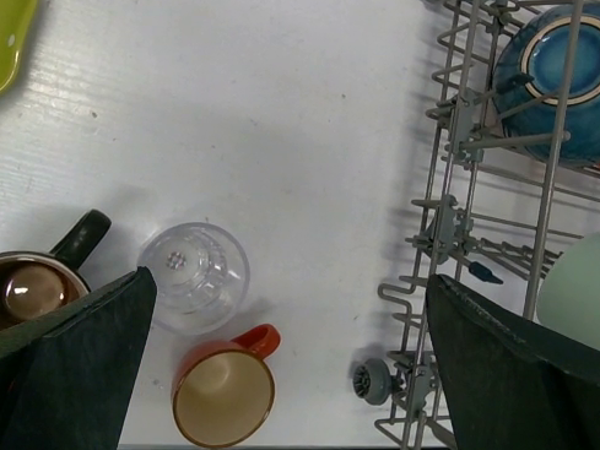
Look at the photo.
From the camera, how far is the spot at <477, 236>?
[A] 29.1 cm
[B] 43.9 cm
[B] 43.9 cm
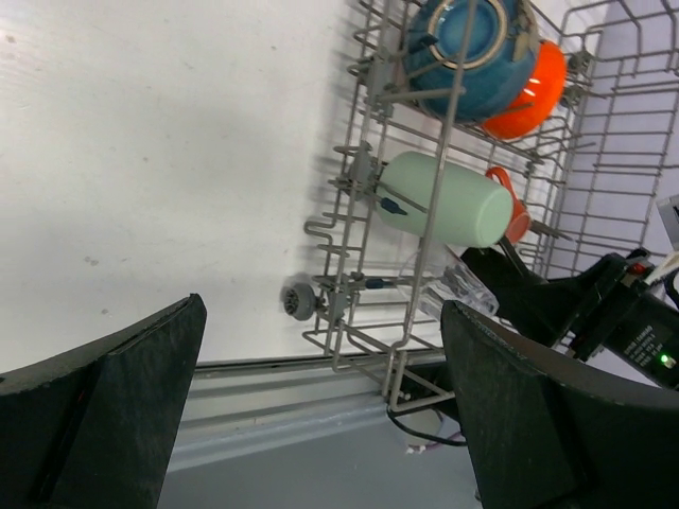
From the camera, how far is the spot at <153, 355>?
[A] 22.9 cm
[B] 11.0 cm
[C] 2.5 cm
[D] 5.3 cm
[B] 11.0 cm
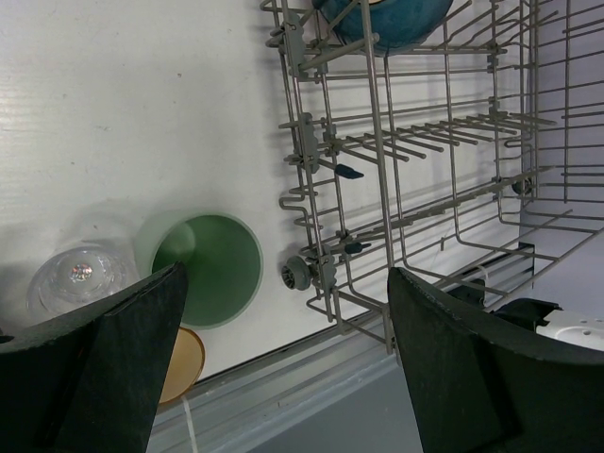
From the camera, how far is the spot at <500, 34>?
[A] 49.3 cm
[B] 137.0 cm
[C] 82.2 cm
[A] 49.3 cm
